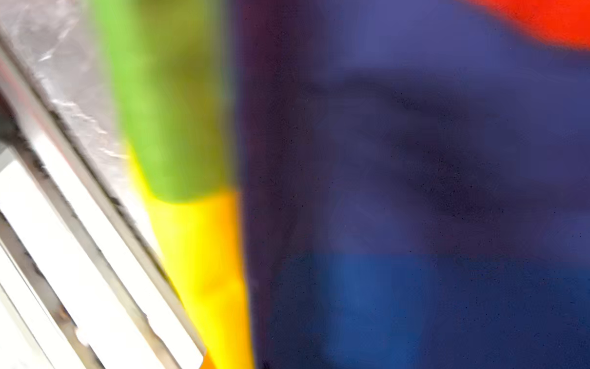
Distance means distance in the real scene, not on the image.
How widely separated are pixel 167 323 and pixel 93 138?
86 mm

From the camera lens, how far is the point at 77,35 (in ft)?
0.466

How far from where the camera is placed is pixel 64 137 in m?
0.139

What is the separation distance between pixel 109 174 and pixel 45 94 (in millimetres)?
49

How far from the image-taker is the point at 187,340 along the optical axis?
0.448ft

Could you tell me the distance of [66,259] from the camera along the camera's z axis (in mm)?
137

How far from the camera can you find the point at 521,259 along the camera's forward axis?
0.135 meters

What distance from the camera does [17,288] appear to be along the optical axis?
13.5 cm

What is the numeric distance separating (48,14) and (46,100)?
3.9 cm

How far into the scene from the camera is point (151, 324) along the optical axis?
137mm

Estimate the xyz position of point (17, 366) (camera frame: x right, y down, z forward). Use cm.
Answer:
(-12.8, 7.9, 13.1)

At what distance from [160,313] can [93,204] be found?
0.056 metres

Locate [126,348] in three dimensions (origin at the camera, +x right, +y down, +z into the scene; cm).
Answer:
(-7.6, 6.9, 13.6)

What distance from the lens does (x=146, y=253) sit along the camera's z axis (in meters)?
0.139

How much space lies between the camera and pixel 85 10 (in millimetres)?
143

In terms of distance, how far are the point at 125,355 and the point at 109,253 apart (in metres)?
0.043

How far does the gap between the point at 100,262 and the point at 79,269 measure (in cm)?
1.1

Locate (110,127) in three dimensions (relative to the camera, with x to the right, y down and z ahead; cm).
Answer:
(-8.5, -2.5, 14.0)
